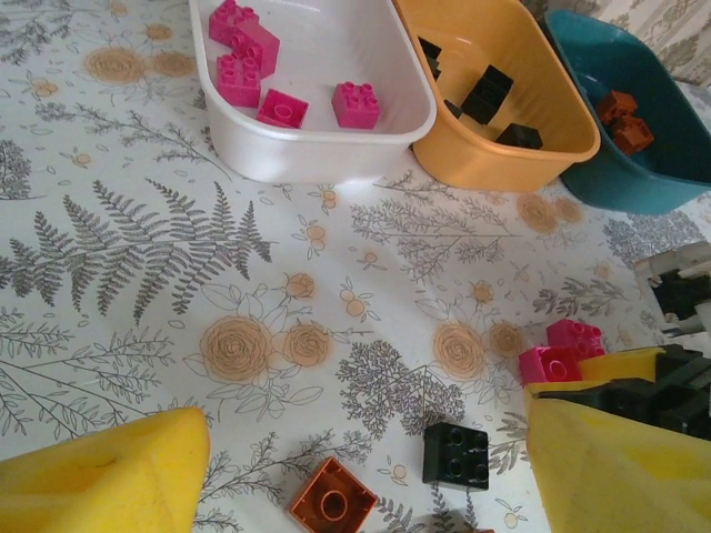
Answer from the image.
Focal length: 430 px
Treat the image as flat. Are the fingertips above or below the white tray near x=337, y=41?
below
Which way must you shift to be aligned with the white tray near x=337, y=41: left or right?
left
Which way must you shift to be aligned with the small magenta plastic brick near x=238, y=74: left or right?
left
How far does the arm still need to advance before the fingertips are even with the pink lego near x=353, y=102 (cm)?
approx. 29.9 cm
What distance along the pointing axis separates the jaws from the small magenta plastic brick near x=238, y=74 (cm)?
approx. 28.9 cm
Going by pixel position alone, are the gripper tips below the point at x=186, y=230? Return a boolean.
true
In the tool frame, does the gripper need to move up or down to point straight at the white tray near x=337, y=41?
up
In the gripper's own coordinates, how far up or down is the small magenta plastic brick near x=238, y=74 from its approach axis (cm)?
up by 6.1 cm
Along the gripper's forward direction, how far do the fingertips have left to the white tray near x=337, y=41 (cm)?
approx. 39.8 cm
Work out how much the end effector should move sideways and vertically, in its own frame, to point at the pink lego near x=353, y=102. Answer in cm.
left by 0.7 cm / up by 3.9 cm
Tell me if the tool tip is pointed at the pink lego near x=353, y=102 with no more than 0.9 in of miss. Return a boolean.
false
